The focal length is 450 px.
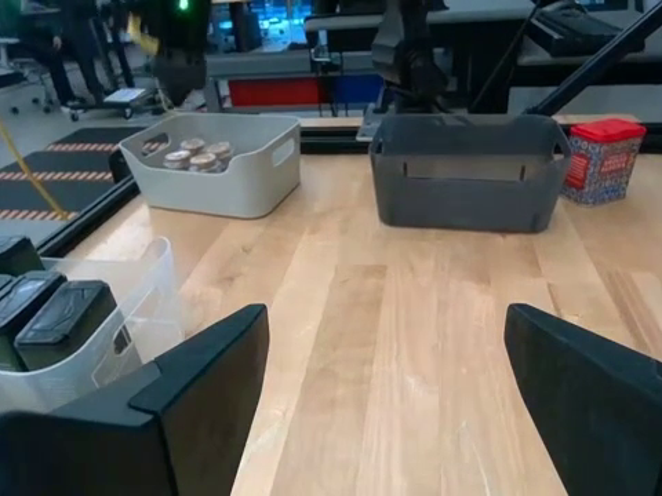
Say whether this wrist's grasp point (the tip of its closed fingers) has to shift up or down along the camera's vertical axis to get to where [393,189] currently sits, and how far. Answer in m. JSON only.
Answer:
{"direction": "up", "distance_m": 0.079}

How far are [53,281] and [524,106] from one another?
2.959 ft

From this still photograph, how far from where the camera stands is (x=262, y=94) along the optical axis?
7.701ft

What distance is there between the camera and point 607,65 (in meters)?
0.569

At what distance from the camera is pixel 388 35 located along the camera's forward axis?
59.1 centimetres

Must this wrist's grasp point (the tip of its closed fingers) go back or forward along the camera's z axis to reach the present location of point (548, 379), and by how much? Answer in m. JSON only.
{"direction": "back", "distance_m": 0.024}

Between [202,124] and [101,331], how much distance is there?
425mm

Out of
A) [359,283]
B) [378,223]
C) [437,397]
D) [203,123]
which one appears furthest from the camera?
[203,123]

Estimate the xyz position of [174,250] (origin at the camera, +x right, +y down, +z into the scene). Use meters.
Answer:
(-0.168, 0.002, 0.484)

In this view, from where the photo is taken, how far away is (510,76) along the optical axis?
88.1 centimetres

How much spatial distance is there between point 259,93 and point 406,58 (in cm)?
190.7

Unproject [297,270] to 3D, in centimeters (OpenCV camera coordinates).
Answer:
(-3.2, 2.2, 42.8)

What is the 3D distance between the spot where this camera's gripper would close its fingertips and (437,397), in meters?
0.208

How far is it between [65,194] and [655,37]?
2.958m

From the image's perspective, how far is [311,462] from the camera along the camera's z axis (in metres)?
0.261

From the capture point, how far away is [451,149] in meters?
0.556

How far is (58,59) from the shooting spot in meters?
3.844

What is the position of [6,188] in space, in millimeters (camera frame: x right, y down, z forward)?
(-2113, -390, 2941)

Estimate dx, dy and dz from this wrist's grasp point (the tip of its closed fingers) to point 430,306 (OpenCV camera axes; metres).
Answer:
(0.070, 0.029, 0.260)

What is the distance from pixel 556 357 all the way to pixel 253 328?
60mm

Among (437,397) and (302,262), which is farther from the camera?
(302,262)

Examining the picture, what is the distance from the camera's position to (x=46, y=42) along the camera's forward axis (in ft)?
12.383

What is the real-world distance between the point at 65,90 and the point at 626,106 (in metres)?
4.368

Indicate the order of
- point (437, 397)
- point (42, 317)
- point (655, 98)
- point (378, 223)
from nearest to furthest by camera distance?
1. point (42, 317)
2. point (437, 397)
3. point (378, 223)
4. point (655, 98)

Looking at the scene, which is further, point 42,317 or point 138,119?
point 138,119

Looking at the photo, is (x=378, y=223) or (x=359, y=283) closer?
(x=359, y=283)

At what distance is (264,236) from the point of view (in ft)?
1.607
